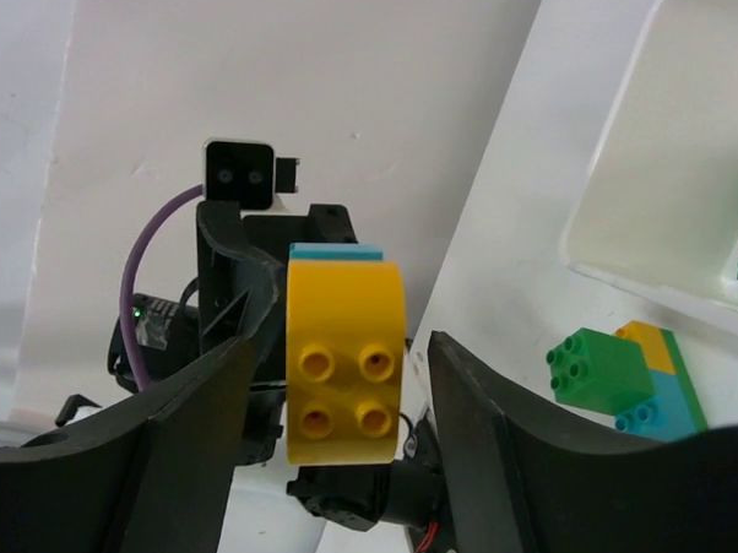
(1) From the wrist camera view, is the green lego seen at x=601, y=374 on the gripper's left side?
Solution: Nope
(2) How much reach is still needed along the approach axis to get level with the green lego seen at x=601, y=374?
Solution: 39 mm
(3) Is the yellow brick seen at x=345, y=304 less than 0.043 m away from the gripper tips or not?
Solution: Yep
